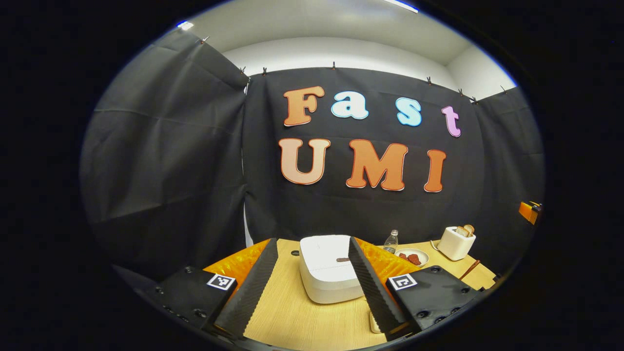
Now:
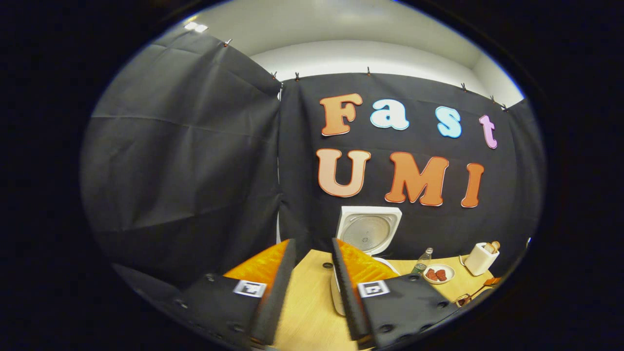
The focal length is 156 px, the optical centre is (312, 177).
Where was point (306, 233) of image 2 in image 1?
[273, 223]
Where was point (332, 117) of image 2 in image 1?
[294, 108]
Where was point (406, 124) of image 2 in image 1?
[366, 113]
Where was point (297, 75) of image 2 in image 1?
[265, 70]
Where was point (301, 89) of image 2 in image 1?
[266, 83]
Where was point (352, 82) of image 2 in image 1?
[317, 75]
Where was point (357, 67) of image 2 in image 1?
[323, 61]
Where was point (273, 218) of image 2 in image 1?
[239, 209]
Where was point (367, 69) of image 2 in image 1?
[333, 64]
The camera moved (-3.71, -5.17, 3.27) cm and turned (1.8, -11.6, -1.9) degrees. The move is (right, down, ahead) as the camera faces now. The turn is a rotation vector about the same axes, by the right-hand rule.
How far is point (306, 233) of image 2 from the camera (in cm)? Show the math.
Same point in image 1: (273, 223)
Lens distortion: too large to triangulate
Estimated depth: about 109.2 cm
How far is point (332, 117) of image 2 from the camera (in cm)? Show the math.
Same point in image 1: (294, 108)
Lens distortion: too large to triangulate
Estimated depth: about 92.7 cm
